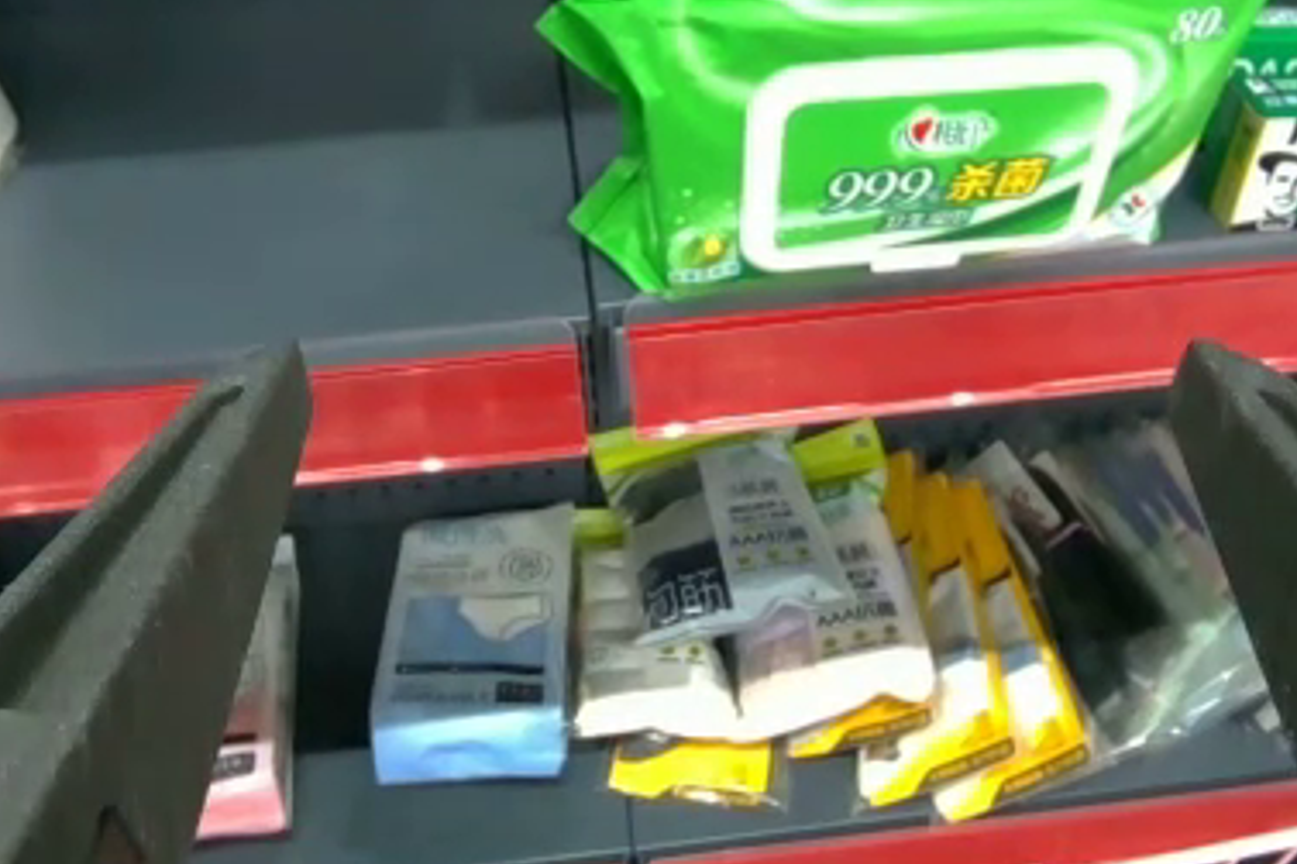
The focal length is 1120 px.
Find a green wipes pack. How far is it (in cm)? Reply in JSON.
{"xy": [909, 94], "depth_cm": 32.3}
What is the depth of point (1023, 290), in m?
0.385
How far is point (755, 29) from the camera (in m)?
0.310
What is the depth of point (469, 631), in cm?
75.0
